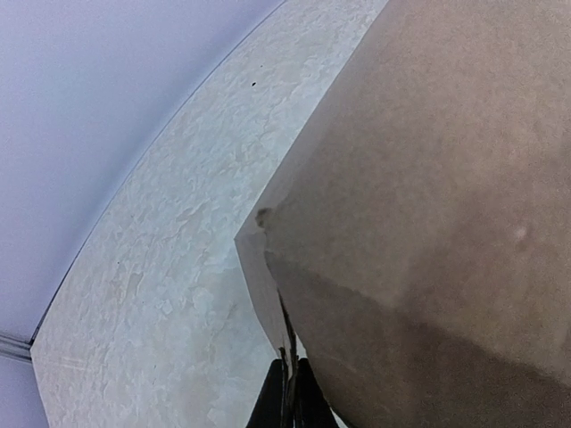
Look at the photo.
**Need to know if the point at (121, 303) is further from the camera than the point at (50, 296).**
No

**Need to know if the point at (40, 324) is further from the camera than the point at (356, 32).**
Yes

**Need to know if the point at (115, 301) is further from the camera than the point at (81, 230).**
No

